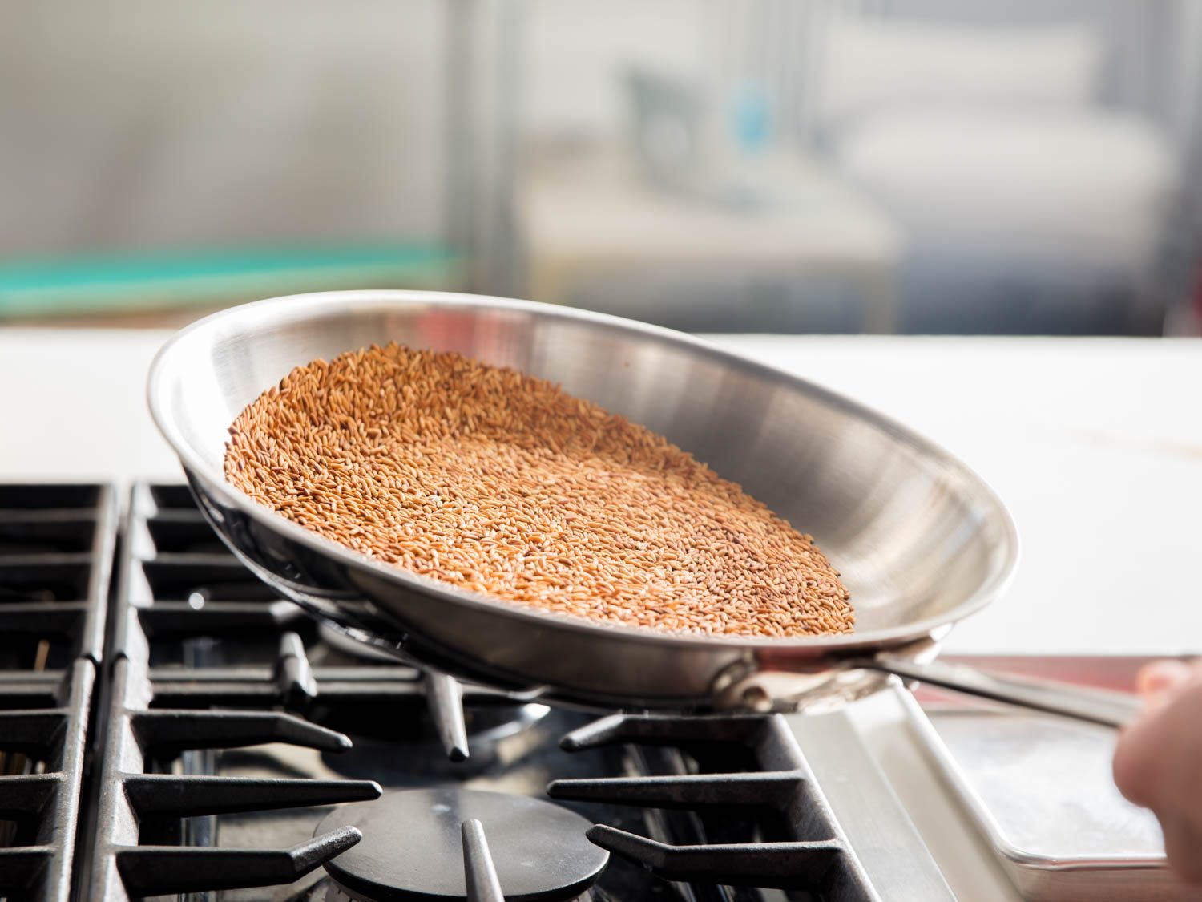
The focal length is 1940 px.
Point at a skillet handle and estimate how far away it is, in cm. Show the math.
Position in the image: (1016, 690)
Endpoints: (855, 661), (1139, 714)
Size in pixels = √((1139 − 855)² + (714 − 661)²) = 289 px
Real size ≈ 7.8 cm
Depth = focal length × real size / size in pixels = 1940 × 7.8 / 289 = 52.4 cm
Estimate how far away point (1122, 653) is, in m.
0.784
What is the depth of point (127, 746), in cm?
62.2
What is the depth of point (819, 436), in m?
0.738
